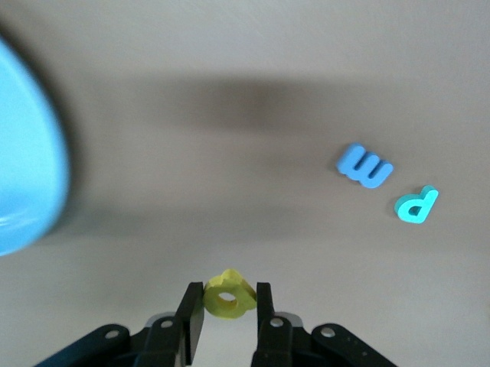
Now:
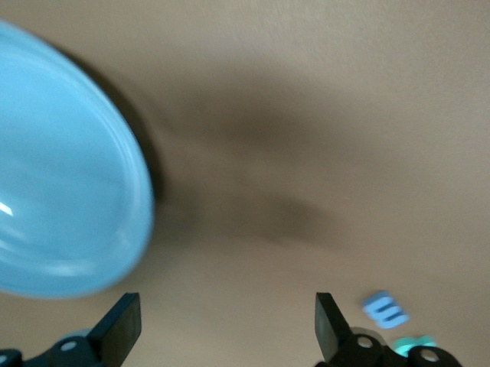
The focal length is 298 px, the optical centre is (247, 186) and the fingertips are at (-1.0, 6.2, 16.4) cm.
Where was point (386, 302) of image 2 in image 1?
[360, 154]
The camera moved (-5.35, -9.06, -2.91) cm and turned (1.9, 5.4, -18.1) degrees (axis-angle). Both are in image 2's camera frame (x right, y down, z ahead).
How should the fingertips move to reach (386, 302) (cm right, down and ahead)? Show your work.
In image 1: (360, 154)
Lens distortion: small
Corrected for the turn = (360, 154) rotated by (-1.9, -5.4, 18.1) degrees = (332, 196)
Parallax in y = 196 − 302 = -106 px
Pixels from centre = 196 − 186 = 10 px
Depth = (focal length × move down − pixels from centre × move ahead) / parallax = (298 × (-9.06) − 10 × (-2.91)) / (-106) = (-2699.88 − (-29.1)) / (-106) = -2670.78 / (-106) = 25.2 cm
Right of the camera ≈ 11.9 cm
Down from the camera ≈ 9.9 cm
Offset = (right, down, depth) − fingertips = (11.9, 9.9, 25.2) − (-1.0, 6.2, 16.4) = (12.9, 3.7, 8.8) cm
Would the fingertips close on that exact spot? no
